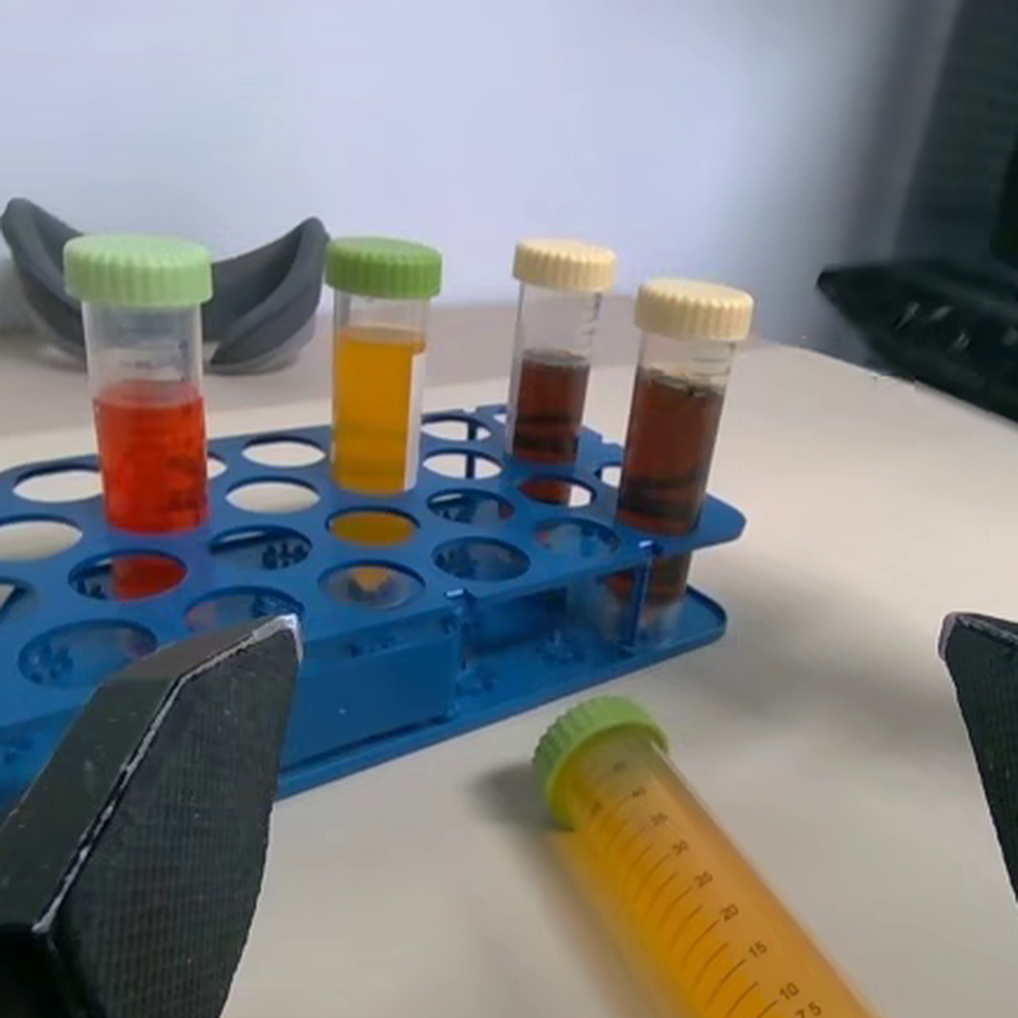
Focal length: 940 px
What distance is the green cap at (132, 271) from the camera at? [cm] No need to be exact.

23 centimeters

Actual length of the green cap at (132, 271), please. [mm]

35 millimeters

